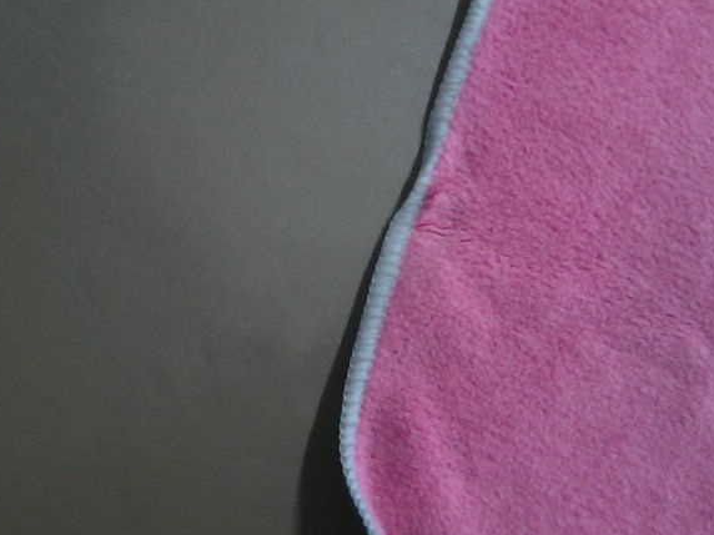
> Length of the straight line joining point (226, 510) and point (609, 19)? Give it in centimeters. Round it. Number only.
18
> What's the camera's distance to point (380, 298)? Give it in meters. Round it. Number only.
0.16
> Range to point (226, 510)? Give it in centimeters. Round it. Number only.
15
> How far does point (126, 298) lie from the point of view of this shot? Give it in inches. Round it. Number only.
6
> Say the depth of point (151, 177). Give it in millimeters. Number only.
150
